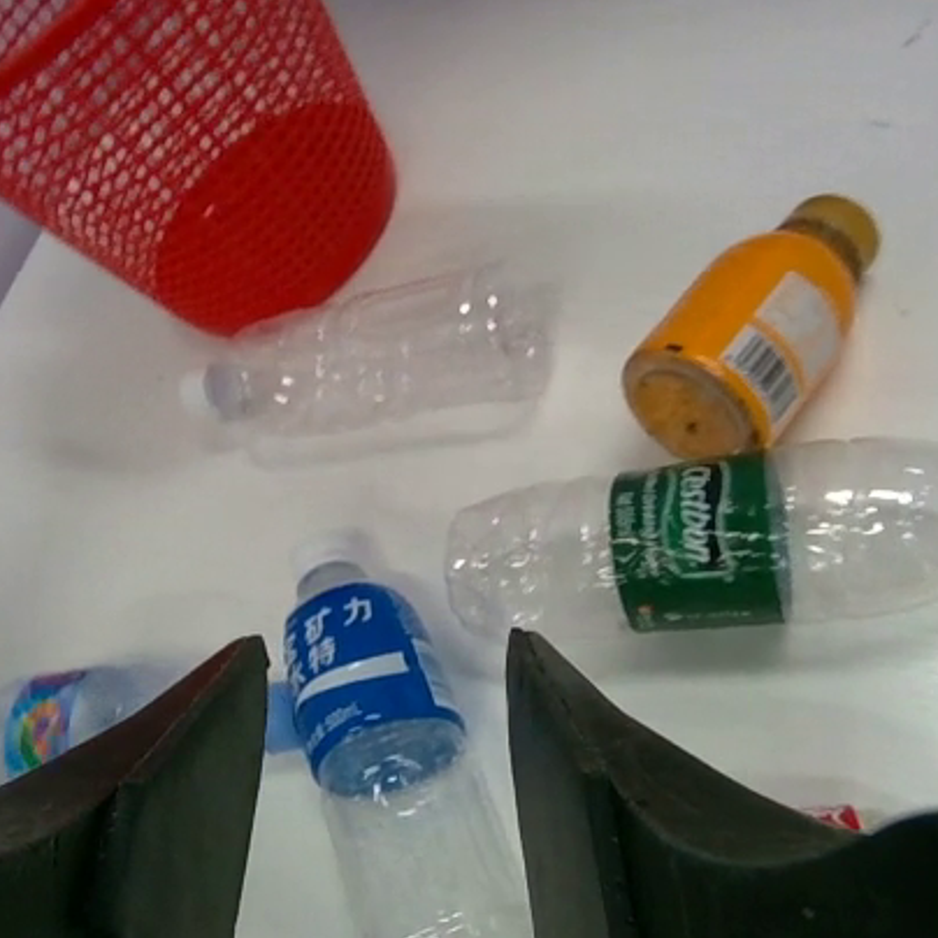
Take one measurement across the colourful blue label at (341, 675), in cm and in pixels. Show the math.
Real span ~ 5.6 cm
Endpoints: (294, 691), (429, 648)
Span in pixels = sqrt((429 - 294)**2 + (691 - 648)**2) = 142 px
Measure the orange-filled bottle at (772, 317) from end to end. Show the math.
Real span ~ 12.6 cm
Endpoints: (663, 445), (865, 209)
Span in pixels = sqrt((865 - 663)**2 + (445 - 209)**2) = 311 px
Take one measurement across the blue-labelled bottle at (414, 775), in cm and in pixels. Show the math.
Real span ~ 6.7 cm
Endpoints: (322, 801), (472, 759)
Span in pixels = sqrt((472 - 322)**2 + (801 - 759)**2) = 156 px
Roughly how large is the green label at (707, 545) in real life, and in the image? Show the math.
Real span ~ 5.3 cm
Endpoints: (615, 558), (776, 536)
Span in pixels = sqrt((776 - 615)**2 + (558 - 536)**2) = 162 px
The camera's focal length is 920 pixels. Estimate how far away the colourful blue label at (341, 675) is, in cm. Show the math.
Distance = focal length * real span / span in pixels = 920 * 5.6 / 142 = 36.3 cm
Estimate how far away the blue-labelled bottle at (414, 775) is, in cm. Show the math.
Distance = focal length * real span / span in pixels = 920 * 6.7 / 156 = 39.5 cm
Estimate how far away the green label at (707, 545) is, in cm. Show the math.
Distance = focal length * real span / span in pixels = 920 * 5.3 / 162 = 30.1 cm
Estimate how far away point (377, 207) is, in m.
0.541
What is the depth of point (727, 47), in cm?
48.4
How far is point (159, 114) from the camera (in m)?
0.421
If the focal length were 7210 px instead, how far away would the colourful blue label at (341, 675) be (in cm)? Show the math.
Distance = focal length * real span / span in pixels = 7210 * 5.6 / 142 = 284.3 cm
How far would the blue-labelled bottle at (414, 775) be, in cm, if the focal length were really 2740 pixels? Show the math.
Distance = focal length * real span / span in pixels = 2740 * 6.7 / 156 = 117.7 cm
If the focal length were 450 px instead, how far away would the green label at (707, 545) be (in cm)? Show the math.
Distance = focal length * real span / span in pixels = 450 * 5.3 / 162 = 14.7 cm
